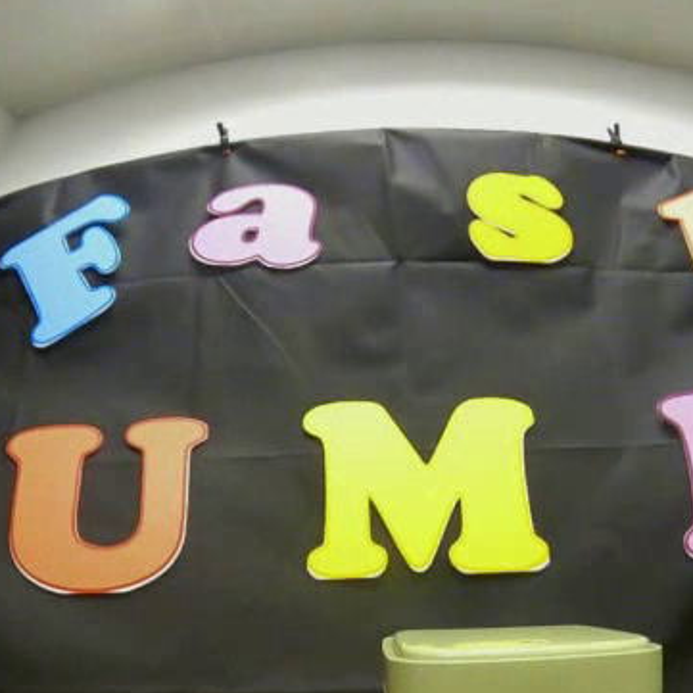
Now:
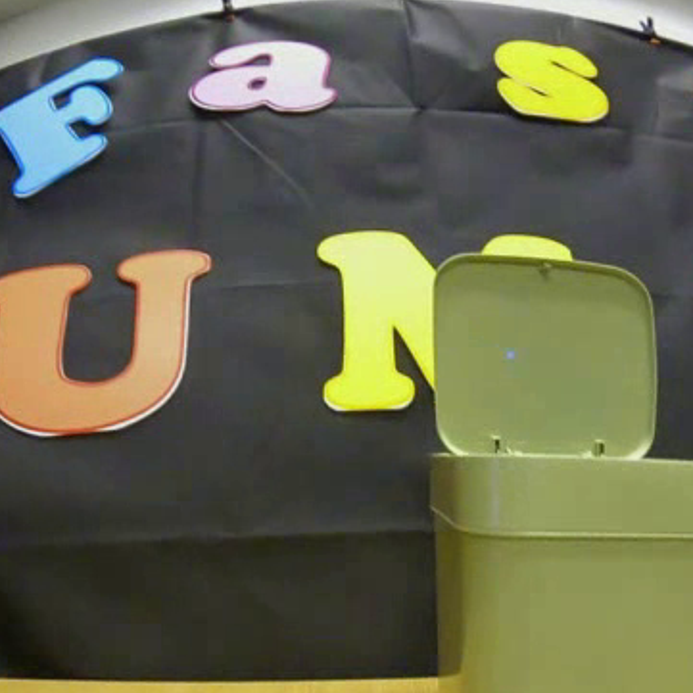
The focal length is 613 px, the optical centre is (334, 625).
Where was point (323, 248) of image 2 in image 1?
[307, 419]
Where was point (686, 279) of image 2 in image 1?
[639, 427]
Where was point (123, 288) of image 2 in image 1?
[131, 454]
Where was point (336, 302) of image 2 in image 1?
[319, 474]
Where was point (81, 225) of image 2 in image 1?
[93, 382]
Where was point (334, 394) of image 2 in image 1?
[316, 564]
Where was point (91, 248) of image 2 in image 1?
[102, 408]
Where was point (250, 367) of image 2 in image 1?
[243, 536]
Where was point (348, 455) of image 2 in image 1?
[328, 620]
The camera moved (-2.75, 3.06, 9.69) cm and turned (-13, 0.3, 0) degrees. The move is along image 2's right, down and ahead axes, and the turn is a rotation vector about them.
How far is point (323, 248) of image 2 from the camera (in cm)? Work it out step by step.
In image 1: (307, 419)
Lens distortion: too large to triangulate
Depth by eye ≈ 62.6 cm
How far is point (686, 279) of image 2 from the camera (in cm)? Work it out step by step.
In image 1: (639, 427)
Lens distortion: too large to triangulate
Depth by eye ≈ 62.5 cm
